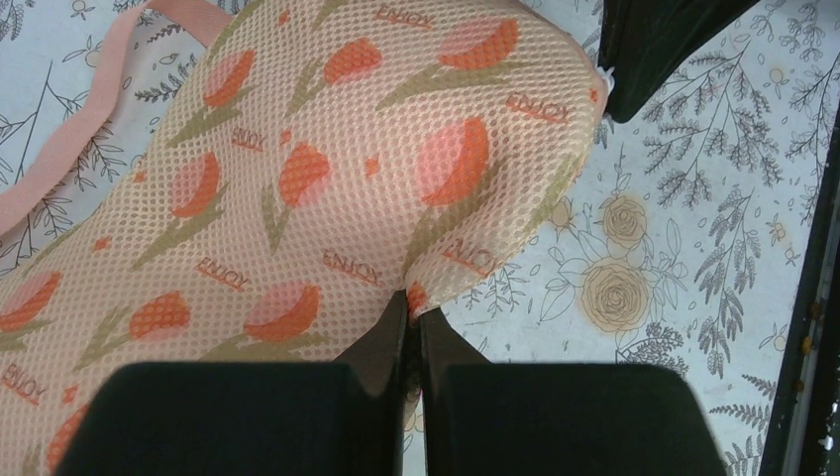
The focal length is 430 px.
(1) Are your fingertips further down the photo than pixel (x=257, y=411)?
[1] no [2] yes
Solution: 1
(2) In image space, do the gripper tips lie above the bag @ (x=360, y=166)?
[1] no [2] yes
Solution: 1
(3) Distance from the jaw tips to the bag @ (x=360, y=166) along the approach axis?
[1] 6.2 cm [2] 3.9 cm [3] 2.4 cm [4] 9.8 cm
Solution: 3
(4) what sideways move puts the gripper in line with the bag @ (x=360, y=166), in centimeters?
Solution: 1.8 cm left
